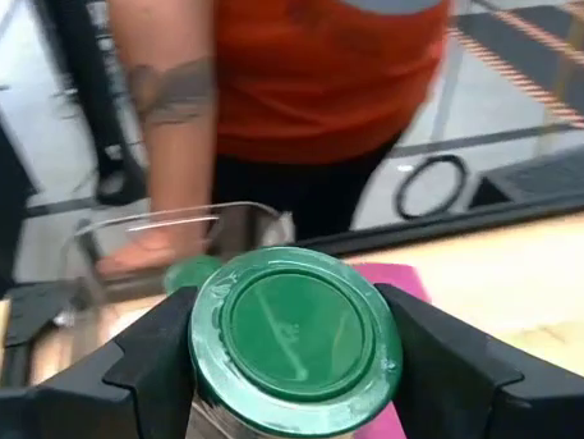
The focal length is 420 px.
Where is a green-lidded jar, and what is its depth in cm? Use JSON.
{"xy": [295, 350], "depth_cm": 8.4}
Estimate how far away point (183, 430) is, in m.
0.087
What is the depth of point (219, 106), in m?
0.483
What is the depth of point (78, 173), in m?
1.904
